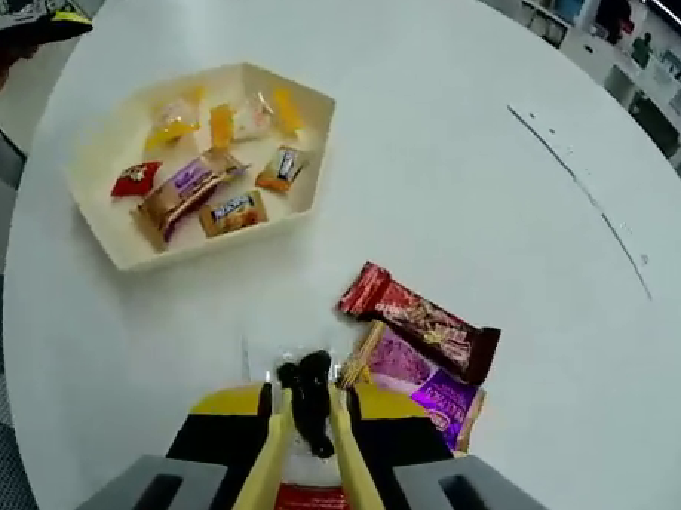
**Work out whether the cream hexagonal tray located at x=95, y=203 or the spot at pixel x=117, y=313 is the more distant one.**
cream hexagonal tray located at x=95, y=203

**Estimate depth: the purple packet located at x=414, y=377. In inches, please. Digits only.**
6.1

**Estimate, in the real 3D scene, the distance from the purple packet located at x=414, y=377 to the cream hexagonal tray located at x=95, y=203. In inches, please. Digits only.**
9.9

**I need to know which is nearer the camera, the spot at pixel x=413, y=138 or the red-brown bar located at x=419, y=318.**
red-brown bar located at x=419, y=318

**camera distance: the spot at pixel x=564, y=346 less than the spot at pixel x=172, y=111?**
yes

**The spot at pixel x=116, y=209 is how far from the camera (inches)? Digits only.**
7.5

